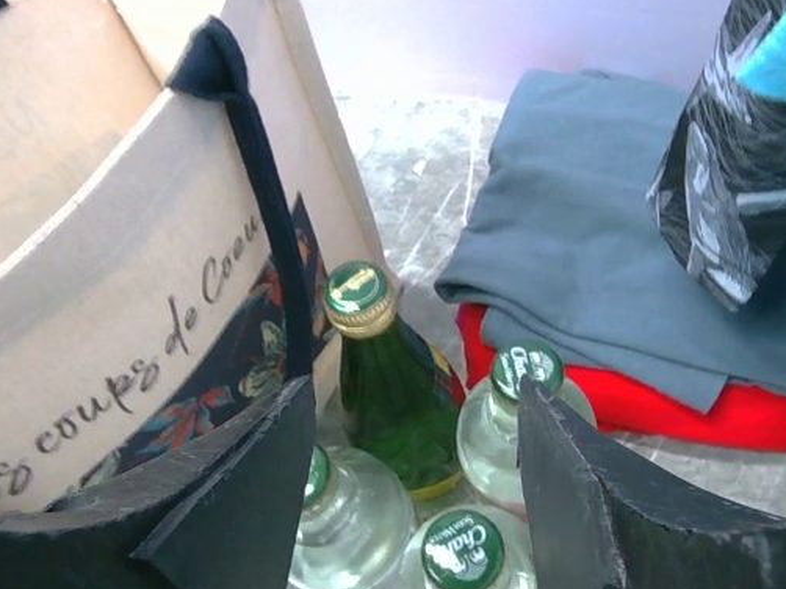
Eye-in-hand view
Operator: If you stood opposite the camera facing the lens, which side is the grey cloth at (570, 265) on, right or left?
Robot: Left
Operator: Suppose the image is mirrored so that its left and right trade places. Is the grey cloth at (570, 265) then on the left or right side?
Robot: Left
